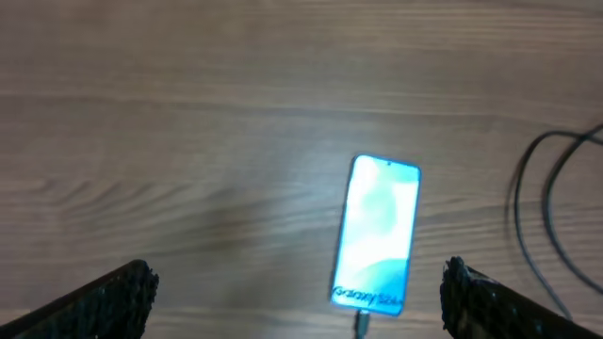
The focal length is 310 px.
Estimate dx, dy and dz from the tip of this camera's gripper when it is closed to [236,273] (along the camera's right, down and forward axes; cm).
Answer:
(-6.6, 7.1, 21.4)

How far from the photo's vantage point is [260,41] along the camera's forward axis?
1.161 ft

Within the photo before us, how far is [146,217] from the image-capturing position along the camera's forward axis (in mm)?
310

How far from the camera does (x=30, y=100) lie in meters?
0.319

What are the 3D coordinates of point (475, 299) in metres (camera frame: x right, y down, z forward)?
(0.046, 0.035, 0.081)

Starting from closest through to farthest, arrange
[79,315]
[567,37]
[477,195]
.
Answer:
[79,315], [477,195], [567,37]

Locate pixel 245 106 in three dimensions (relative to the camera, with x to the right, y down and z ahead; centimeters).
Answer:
(-6.3, -7.0, 33.9)

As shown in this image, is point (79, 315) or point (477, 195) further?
point (477, 195)

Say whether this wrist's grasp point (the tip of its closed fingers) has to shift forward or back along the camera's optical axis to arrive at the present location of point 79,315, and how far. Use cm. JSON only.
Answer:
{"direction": "back", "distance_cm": 2.9}

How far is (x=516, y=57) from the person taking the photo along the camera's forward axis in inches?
15.08

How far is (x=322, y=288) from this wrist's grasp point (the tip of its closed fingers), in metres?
0.237

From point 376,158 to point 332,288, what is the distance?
0.474 feet

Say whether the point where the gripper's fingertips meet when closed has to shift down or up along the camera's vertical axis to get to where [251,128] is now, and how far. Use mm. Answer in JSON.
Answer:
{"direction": "up", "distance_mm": 79}

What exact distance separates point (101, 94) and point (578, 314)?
0.575 meters

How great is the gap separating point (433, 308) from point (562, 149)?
0.822ft

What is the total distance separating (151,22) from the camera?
0.345m

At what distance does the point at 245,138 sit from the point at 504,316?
29.3cm

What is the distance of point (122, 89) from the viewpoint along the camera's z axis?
0.330 metres

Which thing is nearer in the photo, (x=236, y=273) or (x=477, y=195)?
(x=236, y=273)

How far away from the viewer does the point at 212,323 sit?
29.9 cm

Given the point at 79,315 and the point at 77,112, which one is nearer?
the point at 79,315

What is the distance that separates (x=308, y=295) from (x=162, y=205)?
17.6 centimetres

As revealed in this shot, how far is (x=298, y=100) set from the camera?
34.6 cm

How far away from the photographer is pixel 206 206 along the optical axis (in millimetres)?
317

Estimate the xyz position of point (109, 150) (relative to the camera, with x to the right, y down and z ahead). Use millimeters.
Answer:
(-202, -21, 318)

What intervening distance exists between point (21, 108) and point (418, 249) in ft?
1.463

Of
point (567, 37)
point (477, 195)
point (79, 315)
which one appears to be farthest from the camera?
point (567, 37)
